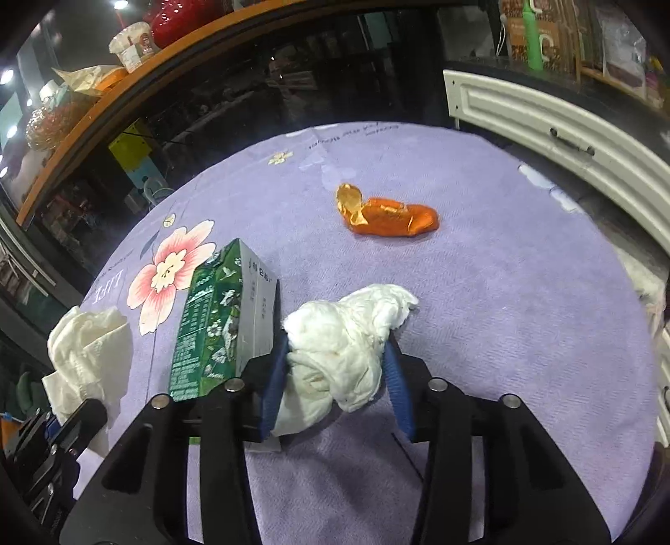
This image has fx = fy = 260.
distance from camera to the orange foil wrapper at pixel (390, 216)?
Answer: approximately 159mm
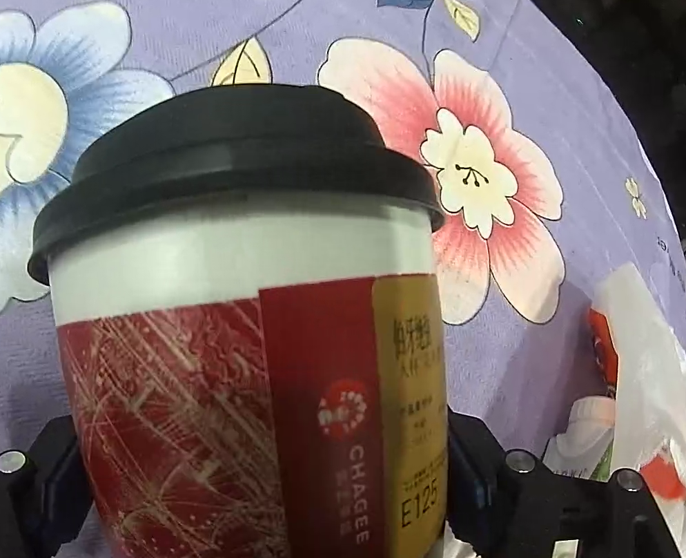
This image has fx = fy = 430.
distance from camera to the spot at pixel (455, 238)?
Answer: approximately 185mm
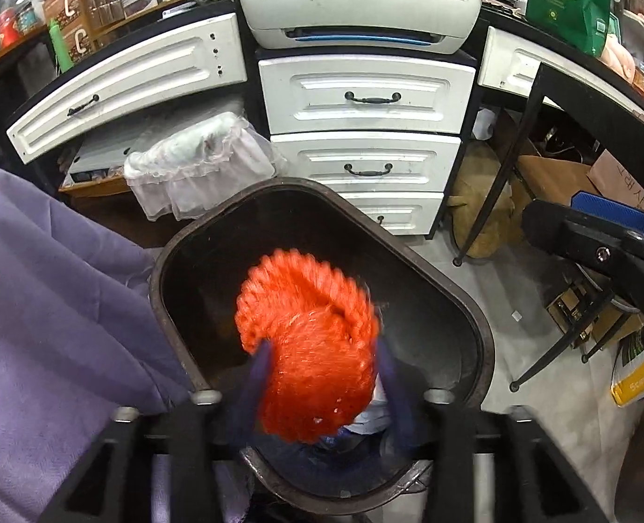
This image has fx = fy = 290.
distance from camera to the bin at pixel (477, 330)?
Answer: approximately 198mm
